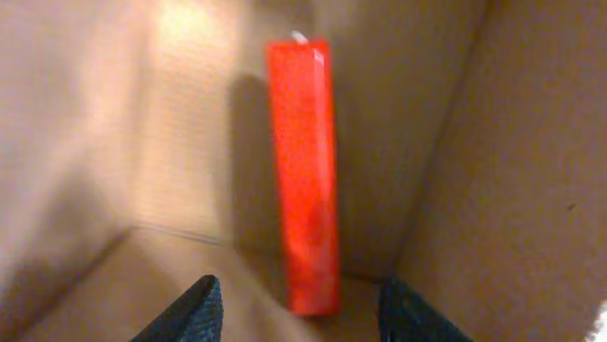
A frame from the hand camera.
(1) Distance between the point at (265, 328) and the point at (254, 120) please
Answer in m. Round it.
Solution: about 0.09 meters
(2) Checking: how far is the point at (557, 209) from my camera right now? Answer in m. Round it.
Solution: about 0.08 meters
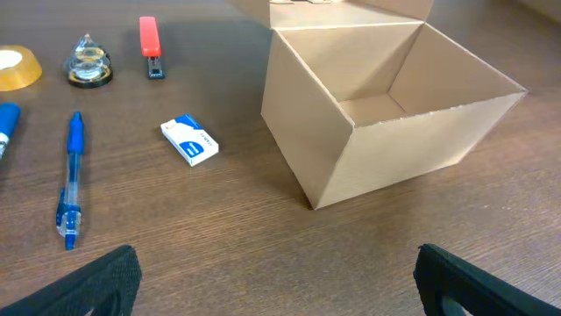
(3) Distance between the point at (408, 44) and the point at (332, 215) please
Answer in m. Round it.
Solution: about 0.23 meters
(4) Checking: how far is the point at (332, 215) from my camera right now? Answer in m. Round it.
Solution: about 0.26 meters
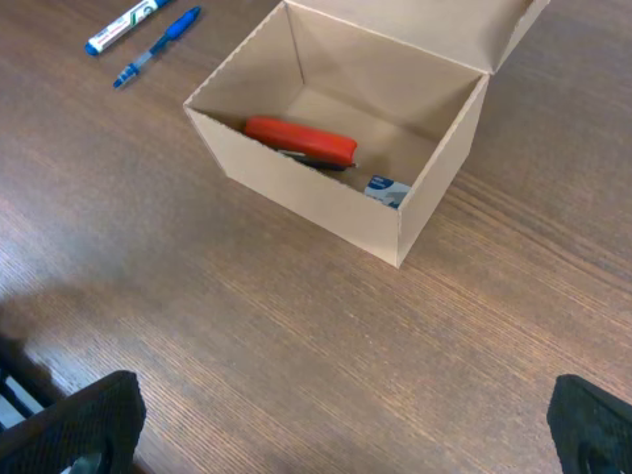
(5) Distance between the point at (307, 263) and the point at (166, 319) please
Answer in m. Round it.
Solution: about 0.13 meters
(6) Checking: how far is the point at (622, 428) from my camera right now? Answer in m. Round it.
Solution: about 0.07 meters
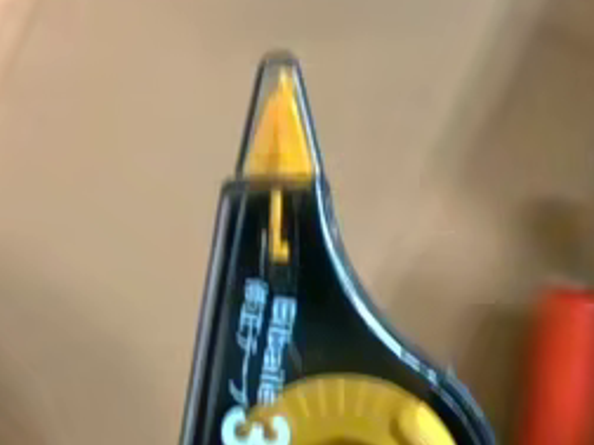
(7) Distance between the point at (470, 215) and the point at (62, 354) please
Answer in m. Round it.
Solution: about 0.15 meters
(8) Checking: how far is the point at (170, 281) from my camera right now? Answer in m. Round it.
Solution: about 0.20 meters
